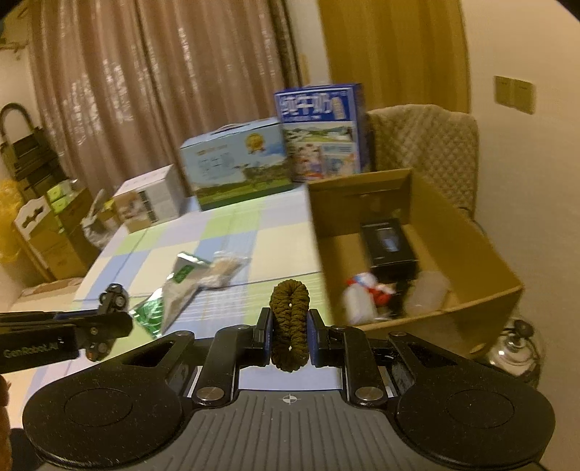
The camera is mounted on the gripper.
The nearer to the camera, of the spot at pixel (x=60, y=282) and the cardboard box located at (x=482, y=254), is the cardboard box located at (x=482, y=254).
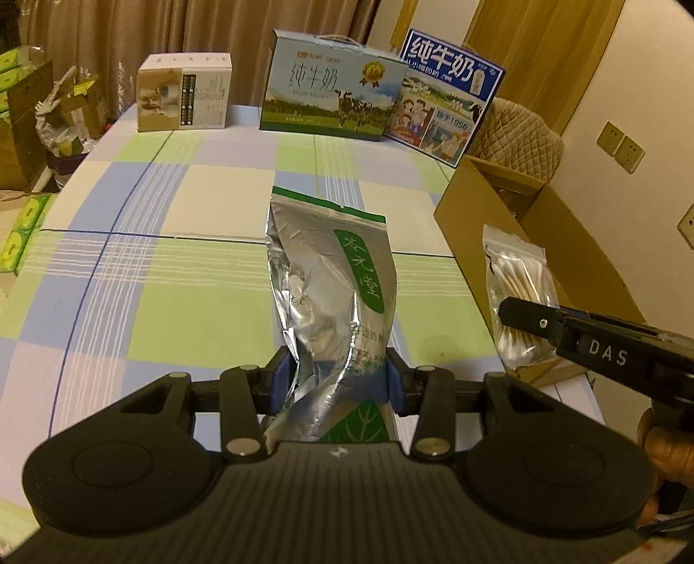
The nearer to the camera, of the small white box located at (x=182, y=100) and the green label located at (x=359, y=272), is the green label.
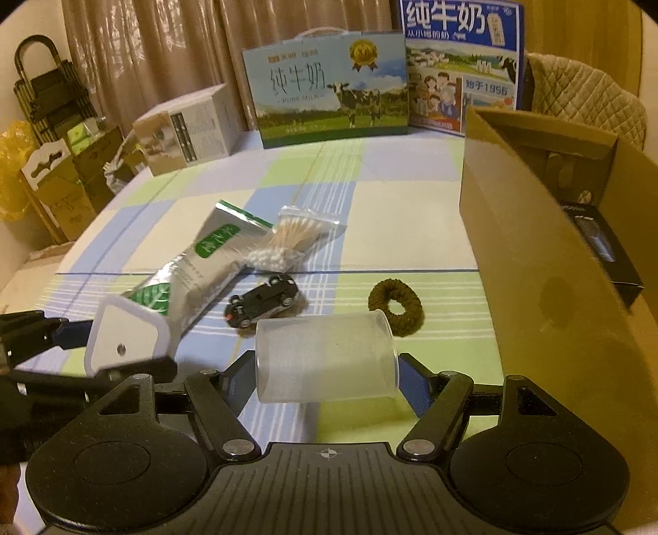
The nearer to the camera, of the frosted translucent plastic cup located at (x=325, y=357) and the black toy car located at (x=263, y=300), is the frosted translucent plastic cup.
